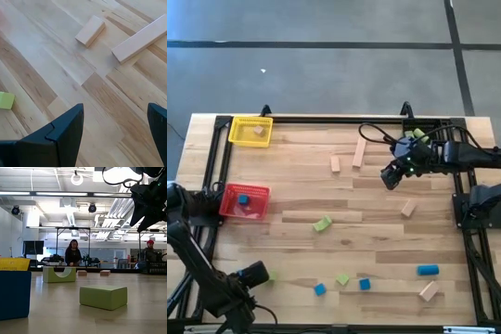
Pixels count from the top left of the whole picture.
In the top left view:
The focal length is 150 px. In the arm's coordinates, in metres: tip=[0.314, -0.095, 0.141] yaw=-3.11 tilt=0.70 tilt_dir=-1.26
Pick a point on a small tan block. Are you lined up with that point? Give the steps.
Small tan block: at (90, 31)
Spot straight below the gripper: (130, 121)
Error right in the image ≈ -0.066 m
Error up in the image ≈ 0.169 m
Image right, in the arm's axes = (cos(yaw), sin(yaw)) = (cos(-3.11), sin(-3.11)) = (-1.000, -0.032)
Image up, in the arm's axes = (-sin(yaw), cos(yaw)) = (0.032, -1.000)
Move = error right * image right + error up * image up = -0.066 * (-1.000, -0.032) + 0.169 * (0.032, -1.000) = (0.071, -0.167) m
New position = tip + move = (0.314, -0.095) + (0.071, -0.167) = (0.385, -0.262) m
Distance to move = sqrt(0.071^2 + (-0.167)^2) = 0.181 m
Lined up (within 0.02 m)? 0.181 >= 0.02, so no
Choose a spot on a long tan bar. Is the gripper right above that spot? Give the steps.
Long tan bar: at (143, 38)
Spot straight below the gripper: (130, 121)
Error right in the image ≈ 0.032 m
Error up in the image ≈ 0.143 m
Image right, in the arm's axes = (cos(yaw), sin(yaw)) = (cos(-3.11), sin(-3.11)) = (-1.000, -0.032)
Image up, in the arm's axes = (-sin(yaw), cos(yaw)) = (0.032, -1.000)
Move = error right * image right + error up * image up = 0.032 * (-1.000, -0.032) + 0.143 * (0.032, -1.000) = (-0.027, -0.144) m
New position = tip + move = (0.314, -0.095) + (-0.027, -0.144) = (0.287, -0.239) m
Distance to move = sqrt((-0.027)^2 + (-0.144)^2) = 0.147 m
Lined up (within 0.02 m)? 0.147 >= 0.02, so no
